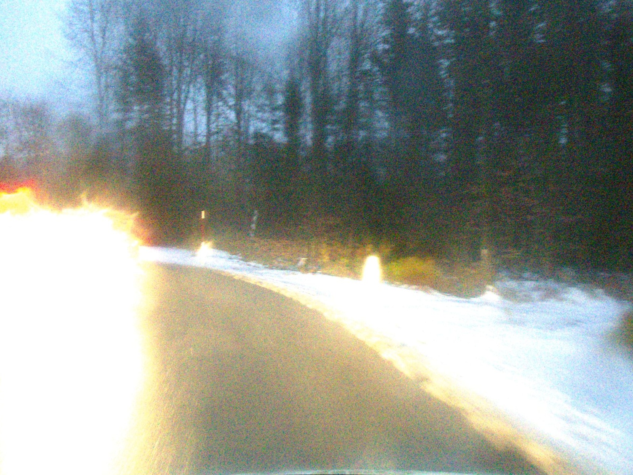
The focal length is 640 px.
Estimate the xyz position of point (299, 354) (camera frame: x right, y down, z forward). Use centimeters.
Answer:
(-22, 144, 830)

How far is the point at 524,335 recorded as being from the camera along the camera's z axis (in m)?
11.6

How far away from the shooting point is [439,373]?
691 centimetres

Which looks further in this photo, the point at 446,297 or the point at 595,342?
the point at 446,297

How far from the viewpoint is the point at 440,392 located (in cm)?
603

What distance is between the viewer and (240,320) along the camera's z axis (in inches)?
447

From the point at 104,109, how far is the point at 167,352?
54.5m

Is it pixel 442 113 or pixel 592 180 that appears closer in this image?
pixel 442 113

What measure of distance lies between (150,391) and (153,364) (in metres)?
1.31

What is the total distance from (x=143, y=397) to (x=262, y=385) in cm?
121

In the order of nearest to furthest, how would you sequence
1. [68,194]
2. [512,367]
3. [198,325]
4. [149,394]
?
[149,394]
[512,367]
[198,325]
[68,194]

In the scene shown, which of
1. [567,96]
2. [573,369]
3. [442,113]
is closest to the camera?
[573,369]

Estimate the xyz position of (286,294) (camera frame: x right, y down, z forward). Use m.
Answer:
(-0.74, 1.32, 15.58)

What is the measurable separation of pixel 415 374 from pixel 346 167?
44.7 meters

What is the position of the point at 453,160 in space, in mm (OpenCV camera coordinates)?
(6396, -3453, 29727)

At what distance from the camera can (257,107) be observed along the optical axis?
59.8m

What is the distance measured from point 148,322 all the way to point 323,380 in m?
5.55

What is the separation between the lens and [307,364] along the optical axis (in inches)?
299

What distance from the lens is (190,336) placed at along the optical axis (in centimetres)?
978

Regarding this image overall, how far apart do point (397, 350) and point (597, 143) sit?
27.2 m

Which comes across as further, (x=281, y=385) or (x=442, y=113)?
(x=442, y=113)

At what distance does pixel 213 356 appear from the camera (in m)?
8.13

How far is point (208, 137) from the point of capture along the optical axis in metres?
56.9
